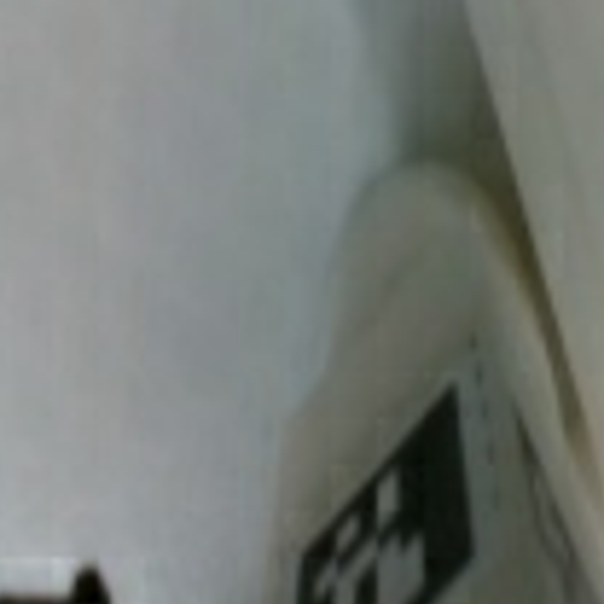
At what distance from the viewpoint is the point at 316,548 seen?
100 mm

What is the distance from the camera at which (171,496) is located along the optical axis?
159mm

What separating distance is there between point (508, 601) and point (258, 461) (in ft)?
0.29

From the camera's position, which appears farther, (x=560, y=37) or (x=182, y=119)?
(x=182, y=119)

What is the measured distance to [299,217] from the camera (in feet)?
0.48

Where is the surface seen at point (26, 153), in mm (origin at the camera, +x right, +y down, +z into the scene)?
(-42, -13, 149)

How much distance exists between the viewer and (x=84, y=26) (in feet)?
0.47

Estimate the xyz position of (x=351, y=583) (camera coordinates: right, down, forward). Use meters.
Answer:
(0.005, 0.015, 0.091)

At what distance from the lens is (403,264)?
124 millimetres

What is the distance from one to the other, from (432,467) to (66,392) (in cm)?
8.2

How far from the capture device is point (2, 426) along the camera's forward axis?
159mm

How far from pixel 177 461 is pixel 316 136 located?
0.04m

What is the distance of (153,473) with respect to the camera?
0.520 ft

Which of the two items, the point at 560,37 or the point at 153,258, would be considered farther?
the point at 153,258

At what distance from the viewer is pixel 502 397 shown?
88mm

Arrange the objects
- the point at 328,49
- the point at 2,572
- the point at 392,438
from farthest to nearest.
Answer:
1. the point at 2,572
2. the point at 328,49
3. the point at 392,438

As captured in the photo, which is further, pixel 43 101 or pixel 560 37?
pixel 43 101

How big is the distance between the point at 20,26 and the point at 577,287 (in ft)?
0.28

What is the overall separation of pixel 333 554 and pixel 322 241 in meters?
0.06

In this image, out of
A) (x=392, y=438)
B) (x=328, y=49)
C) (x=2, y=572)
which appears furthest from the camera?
(x=2, y=572)

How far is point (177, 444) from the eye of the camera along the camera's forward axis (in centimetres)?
15.7

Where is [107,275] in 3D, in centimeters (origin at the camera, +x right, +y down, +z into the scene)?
(-3.1, -0.3, 15.2)

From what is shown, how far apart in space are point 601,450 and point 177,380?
6.9 cm
